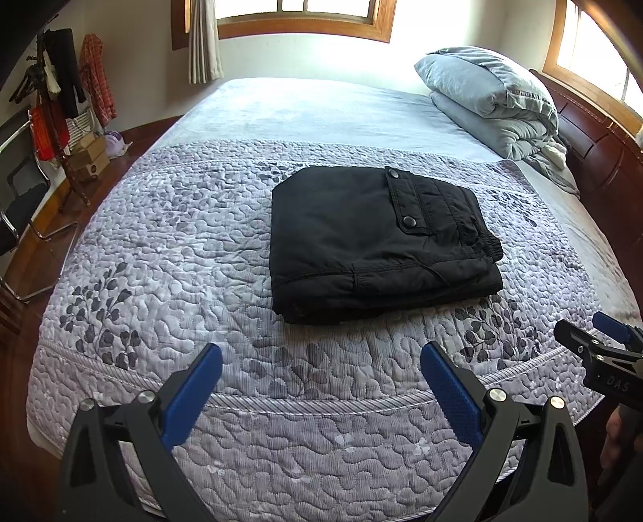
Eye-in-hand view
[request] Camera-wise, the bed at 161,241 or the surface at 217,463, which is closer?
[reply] The surface at 217,463 sits closer.
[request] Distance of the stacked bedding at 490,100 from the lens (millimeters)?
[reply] Around 639 millimeters.
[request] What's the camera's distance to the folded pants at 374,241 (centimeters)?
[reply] The folded pants at 374,241 sits about 28.7 centimeters away.
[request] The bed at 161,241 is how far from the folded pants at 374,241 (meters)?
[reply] It's about 0.333 meters.
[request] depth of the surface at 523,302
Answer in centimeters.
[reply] The camera is 32.8 centimeters from the surface at 523,302.
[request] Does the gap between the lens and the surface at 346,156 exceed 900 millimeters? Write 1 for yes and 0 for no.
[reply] 0
